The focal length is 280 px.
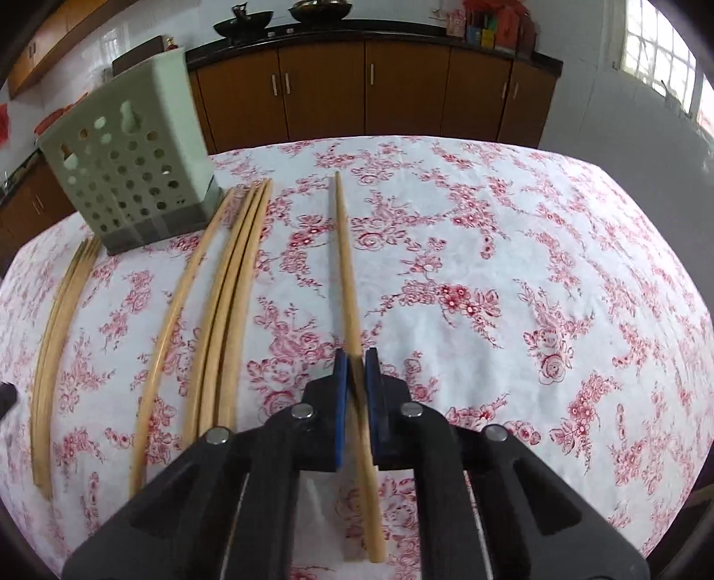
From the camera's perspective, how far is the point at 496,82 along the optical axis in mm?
970

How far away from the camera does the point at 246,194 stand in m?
0.215

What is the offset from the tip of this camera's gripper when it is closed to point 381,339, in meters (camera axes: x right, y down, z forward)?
(0.012, -0.012, 0.007)

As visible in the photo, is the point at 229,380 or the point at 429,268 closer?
the point at 229,380

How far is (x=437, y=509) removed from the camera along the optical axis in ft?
0.139

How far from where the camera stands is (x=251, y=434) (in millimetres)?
71

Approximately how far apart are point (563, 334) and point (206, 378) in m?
0.205

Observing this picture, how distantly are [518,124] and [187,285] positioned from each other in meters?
1.768

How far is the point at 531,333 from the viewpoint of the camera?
0.444 feet

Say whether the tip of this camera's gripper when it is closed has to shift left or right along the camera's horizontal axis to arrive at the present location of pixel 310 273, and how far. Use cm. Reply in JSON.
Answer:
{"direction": "left", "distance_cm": 2.8}

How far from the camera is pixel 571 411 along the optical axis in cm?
10.5

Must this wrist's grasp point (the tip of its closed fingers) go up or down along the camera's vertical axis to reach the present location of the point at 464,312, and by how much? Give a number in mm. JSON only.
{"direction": "up", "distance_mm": 24}

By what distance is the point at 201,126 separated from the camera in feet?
3.196

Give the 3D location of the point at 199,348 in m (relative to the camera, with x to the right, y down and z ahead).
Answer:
(-0.083, 0.031, 0.127)

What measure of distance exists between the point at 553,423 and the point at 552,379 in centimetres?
2.5

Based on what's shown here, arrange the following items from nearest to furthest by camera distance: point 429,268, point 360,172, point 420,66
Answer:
point 429,268, point 360,172, point 420,66

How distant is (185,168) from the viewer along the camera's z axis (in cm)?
14.9

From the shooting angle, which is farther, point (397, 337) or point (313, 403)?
point (397, 337)

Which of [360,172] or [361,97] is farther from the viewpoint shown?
[361,97]

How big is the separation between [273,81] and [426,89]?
2.332ft

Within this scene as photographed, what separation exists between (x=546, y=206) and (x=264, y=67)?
1214 millimetres

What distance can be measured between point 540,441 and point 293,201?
0.230 meters

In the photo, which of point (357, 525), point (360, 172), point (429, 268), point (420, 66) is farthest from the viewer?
point (420, 66)

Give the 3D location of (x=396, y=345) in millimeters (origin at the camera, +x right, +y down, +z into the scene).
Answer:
(20, 27, 134)

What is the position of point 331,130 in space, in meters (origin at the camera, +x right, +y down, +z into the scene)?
(-0.119, -0.776, 1.160)

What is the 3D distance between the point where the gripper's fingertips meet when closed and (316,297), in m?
0.046

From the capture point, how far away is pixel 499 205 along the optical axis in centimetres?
20.9
